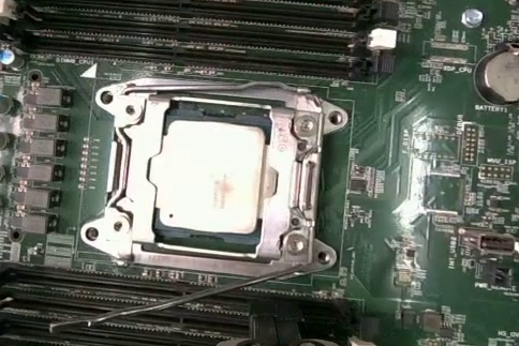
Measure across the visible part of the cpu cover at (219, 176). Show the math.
Real size ≈ 8.1 cm
Endpoints: (112, 168), (317, 185)
Apparent size = sqrt((317 - 112)^2 + (185 - 168)^2) = 206 px
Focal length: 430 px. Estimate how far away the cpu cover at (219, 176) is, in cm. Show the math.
Depth = focal length * real size / apparent size = 430 * 8.1 / 206 = 16.9 cm
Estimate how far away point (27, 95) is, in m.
0.176
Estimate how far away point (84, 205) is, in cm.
17.4
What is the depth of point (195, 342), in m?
0.166
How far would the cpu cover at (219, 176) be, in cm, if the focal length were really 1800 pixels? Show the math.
Depth = focal length * real size / apparent size = 1800 * 8.1 / 206 = 70.8 cm
